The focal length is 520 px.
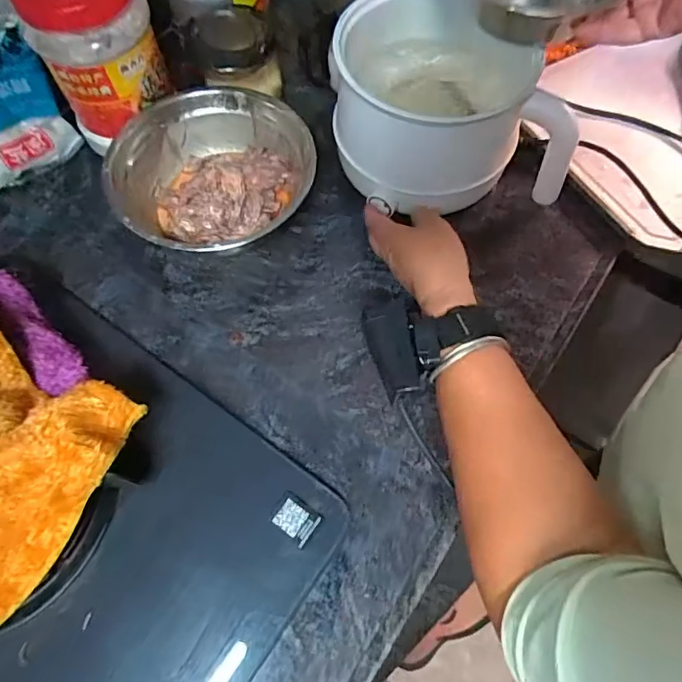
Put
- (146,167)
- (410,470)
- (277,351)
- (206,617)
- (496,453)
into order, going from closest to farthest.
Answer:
(496,453)
(206,617)
(410,470)
(277,351)
(146,167)

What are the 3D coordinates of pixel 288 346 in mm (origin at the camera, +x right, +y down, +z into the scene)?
(-46, 5, 454)

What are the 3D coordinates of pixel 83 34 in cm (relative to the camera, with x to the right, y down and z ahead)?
(-20.1, -23.9, 40.2)

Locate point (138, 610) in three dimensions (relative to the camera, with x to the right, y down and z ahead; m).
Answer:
(-0.142, 0.189, 0.363)

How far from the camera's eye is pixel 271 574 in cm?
37.4

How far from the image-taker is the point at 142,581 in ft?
1.222

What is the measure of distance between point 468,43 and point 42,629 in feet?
1.938

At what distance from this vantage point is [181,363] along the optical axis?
443 millimetres

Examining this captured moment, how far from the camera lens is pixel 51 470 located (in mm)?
319

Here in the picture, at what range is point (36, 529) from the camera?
0.330 m

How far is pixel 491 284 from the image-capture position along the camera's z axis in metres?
0.483

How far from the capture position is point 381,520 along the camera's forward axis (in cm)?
39.4

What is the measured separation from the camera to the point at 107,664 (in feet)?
1.138

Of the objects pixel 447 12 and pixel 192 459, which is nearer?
pixel 192 459

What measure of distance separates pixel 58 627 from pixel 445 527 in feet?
0.923

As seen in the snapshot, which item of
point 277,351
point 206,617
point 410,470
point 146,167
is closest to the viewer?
point 206,617

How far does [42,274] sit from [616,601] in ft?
1.612

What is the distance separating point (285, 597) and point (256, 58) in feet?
1.558

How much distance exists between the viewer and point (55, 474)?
320 millimetres

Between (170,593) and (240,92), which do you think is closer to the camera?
(170,593)

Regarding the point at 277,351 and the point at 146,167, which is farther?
the point at 146,167

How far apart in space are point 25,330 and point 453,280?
320 millimetres

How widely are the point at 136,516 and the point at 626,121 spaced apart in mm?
589
